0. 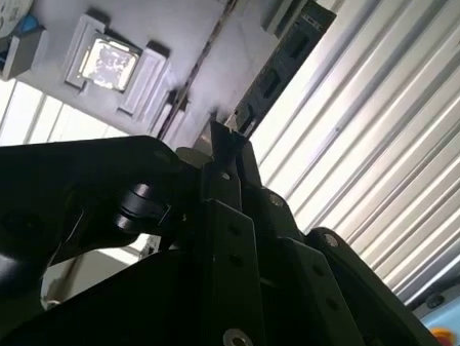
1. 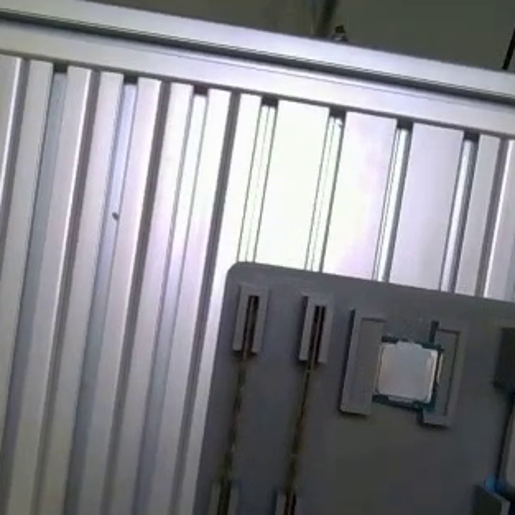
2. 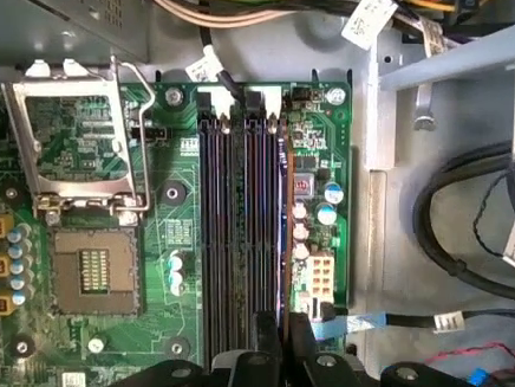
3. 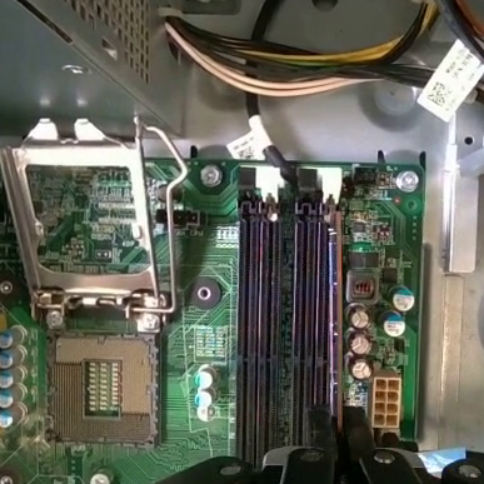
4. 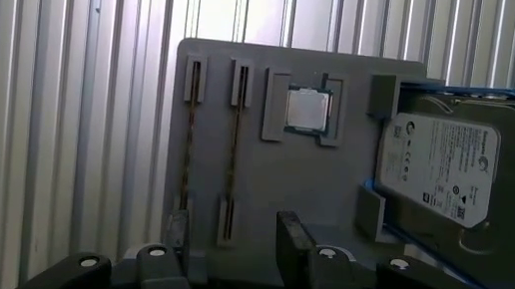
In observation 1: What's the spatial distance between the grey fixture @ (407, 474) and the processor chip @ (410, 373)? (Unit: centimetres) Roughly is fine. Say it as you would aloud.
Six centimetres.
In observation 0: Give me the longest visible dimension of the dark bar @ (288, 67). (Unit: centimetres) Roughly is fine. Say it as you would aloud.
Five centimetres.
